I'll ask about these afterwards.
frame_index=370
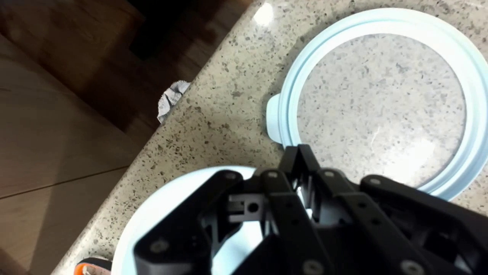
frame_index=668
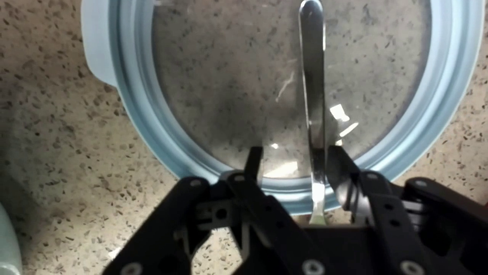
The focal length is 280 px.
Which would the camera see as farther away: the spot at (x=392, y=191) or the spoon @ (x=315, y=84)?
The spoon @ (x=315, y=84).
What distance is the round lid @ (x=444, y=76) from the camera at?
16.4 cm.
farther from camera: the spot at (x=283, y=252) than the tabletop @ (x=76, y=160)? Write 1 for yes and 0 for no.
0
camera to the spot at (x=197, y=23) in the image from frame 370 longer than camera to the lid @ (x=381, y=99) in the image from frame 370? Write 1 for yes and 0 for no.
1
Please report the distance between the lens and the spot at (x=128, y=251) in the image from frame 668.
8.4 cm.
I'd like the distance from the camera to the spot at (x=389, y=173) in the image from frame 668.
17.4 cm.
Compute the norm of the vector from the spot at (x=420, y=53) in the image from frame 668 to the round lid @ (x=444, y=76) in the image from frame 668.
1.9 cm.
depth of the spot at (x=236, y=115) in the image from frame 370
27.9 cm.
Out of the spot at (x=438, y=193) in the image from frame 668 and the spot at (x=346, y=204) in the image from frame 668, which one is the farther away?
The spot at (x=346, y=204) in the image from frame 668.
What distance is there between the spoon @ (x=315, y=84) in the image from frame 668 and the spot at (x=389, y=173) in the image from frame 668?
7.4 cm.
